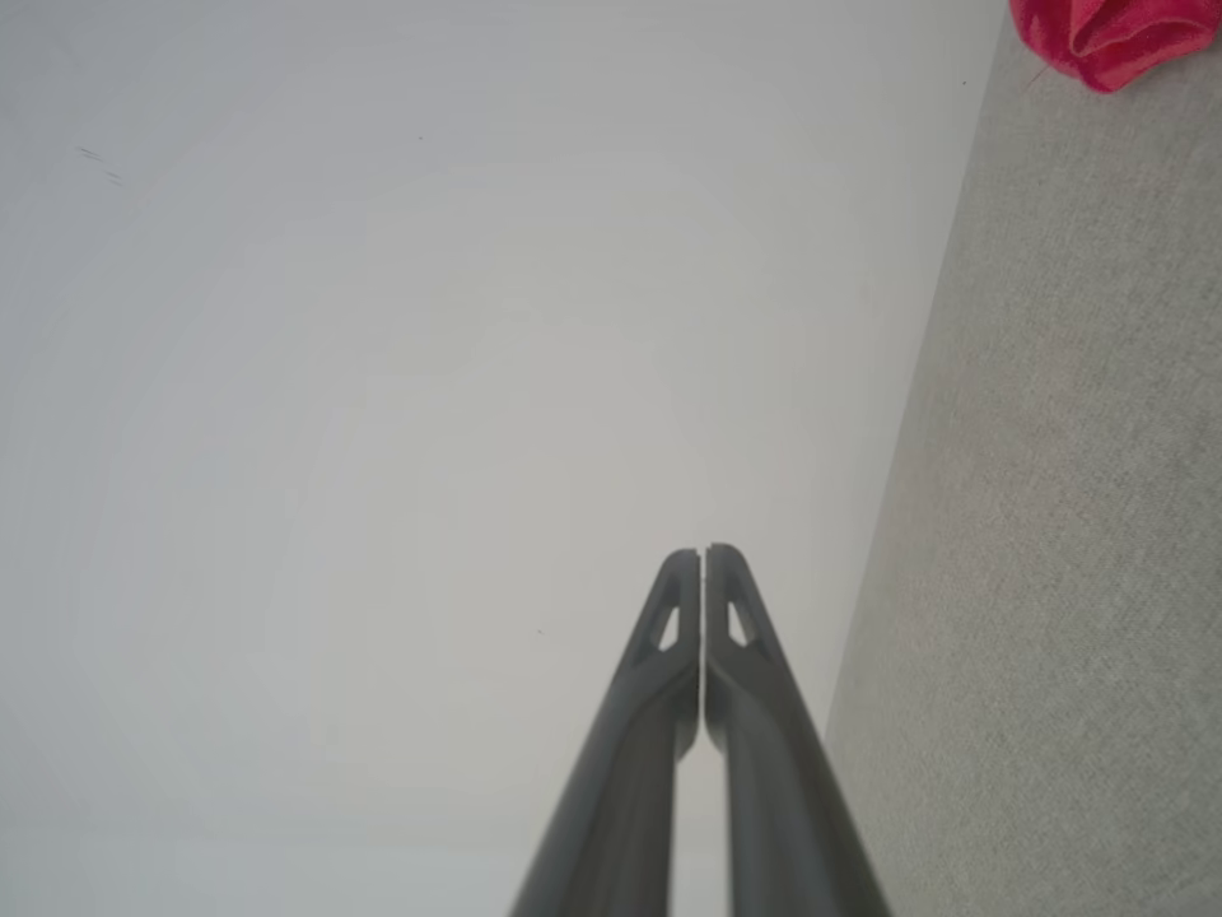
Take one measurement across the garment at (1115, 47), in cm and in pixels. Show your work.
True size ≈ 4.9 cm
Edge pixels: (1026, 47), (1207, 47)
Apparent size = 1207 − 1026 = 181 px
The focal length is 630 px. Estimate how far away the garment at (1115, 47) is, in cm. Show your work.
Depth = focal length × true size ÷ apparent size = 630 × 4.9 ÷ 181 = 17.1 cm
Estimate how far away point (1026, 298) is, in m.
0.259
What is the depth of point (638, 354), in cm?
51.7
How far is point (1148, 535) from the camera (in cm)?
18.3
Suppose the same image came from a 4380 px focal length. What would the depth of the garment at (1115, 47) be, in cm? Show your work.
Depth = focal length × true size ÷ apparent size = 4380 × 4.9 ÷ 181 = 118.6 cm
